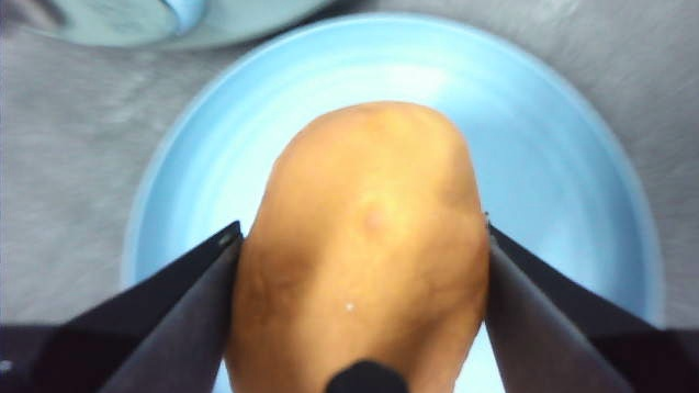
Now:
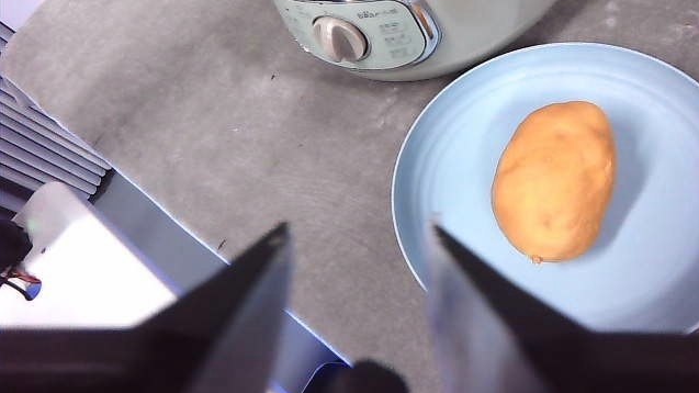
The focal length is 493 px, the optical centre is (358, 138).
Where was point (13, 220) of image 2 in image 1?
out of view
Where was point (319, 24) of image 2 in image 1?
out of view
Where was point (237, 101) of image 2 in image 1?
out of view
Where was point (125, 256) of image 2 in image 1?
out of view
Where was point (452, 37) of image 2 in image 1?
[227, 4]
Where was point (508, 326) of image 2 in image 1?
on the gripper
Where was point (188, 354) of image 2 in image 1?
on the gripper
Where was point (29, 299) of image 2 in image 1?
out of view
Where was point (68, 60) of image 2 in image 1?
out of view
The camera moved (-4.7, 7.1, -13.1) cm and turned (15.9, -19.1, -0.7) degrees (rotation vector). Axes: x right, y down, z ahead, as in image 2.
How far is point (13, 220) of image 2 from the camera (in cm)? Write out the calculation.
Match in image 1: out of view, so can't triangulate
Depth by eye ≈ 49.8 cm
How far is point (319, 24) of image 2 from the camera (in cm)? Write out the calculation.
Match in image 1: out of view, so can't triangulate
Depth by eye ≈ 33.3 cm
